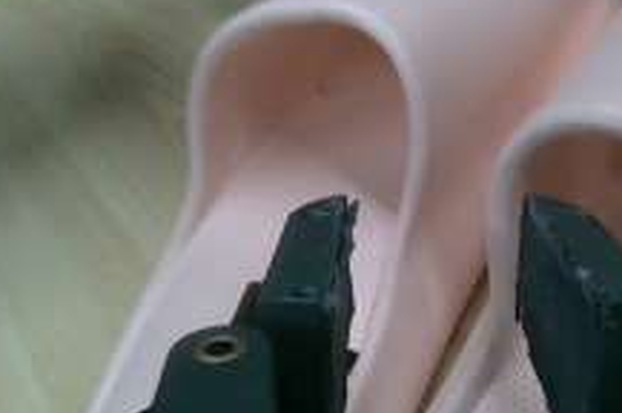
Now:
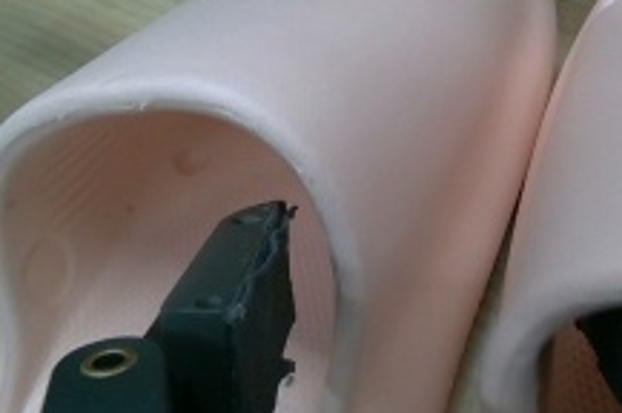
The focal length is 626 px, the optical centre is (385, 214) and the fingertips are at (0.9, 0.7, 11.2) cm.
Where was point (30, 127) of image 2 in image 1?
[237, 28]
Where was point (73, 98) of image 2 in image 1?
[268, 11]
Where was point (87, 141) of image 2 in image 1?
[269, 49]
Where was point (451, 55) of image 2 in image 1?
[517, 13]
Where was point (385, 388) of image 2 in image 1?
[438, 234]
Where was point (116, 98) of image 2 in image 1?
[295, 12]
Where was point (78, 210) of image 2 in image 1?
[252, 103]
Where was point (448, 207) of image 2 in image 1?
[499, 119]
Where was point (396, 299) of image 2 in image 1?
[450, 168]
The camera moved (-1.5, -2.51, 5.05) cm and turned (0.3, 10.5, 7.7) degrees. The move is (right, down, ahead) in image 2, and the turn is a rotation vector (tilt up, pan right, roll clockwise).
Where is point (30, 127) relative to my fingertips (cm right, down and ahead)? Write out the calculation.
Match in image 1: (237, 28)
Lens distortion: small
With the camera's turn undone = (237, 28) rotated by (-0.3, -10.5, -7.7) degrees = (84, 50)
Parallax in y = 50 - 127 = -77 px
Pixels from centre = 50 - 214 = -164 px
Depth = (focal length * move down - pixels from centre * move ahead) / parallax = (626 * (-2.51) - (-164) * 5.05) / (-77) = (-1571.26 - (-828.2)) / (-77) = -743.06 / (-77) = 9.7 cm
Right of the camera = (x - centre x) * depth / focal length = (30 - 385) * 9.7 / 626 = -5.5 cm
Down from the camera = (y - centre y) * depth / focal length = (127 - 214) * 9.7 / 626 = -1.3 cm
From the fingertips = (right, down, depth) - fingertips = (-5.5, -1.3, 9.7) - (0.9, 0.7, 11.2) = (-6.4, -2.0, -1.5) cm
Between the fingers? no
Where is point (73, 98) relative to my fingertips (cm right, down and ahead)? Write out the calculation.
Match in image 1: (268, 11)
Lens distortion: small
With the camera's turn undone = (268, 11) rotated by (-0.3, -10.5, -7.7) degrees = (116, 29)
Parallax in y = 29 - 98 = -69 px
Pixels from centre = 29 - 214 = -185 px
Depth = (focal length * move down - pixels from centre * move ahead) / parallax = (626 * (-2.51) - (-185) * 5.05) / (-69) = (-1571.26 - (-934.25)) / (-69) = -637.01 / (-69) = 9.2 cm
Right of the camera = (x - centre x) * depth / focal length = (73 - 385) * 9.2 / 626 = -4.6 cm
Down from the camera = (y - centre y) * depth / focal length = (98 - 214) * 9.2 / 626 = -1.7 cm
From the fingertips = (right, down, depth) - fingertips = (-4.6, -1.7, 9.2) - (0.9, 0.7, 11.2) = (-5.5, -2.4, -2.0) cm
Between the fingers? no
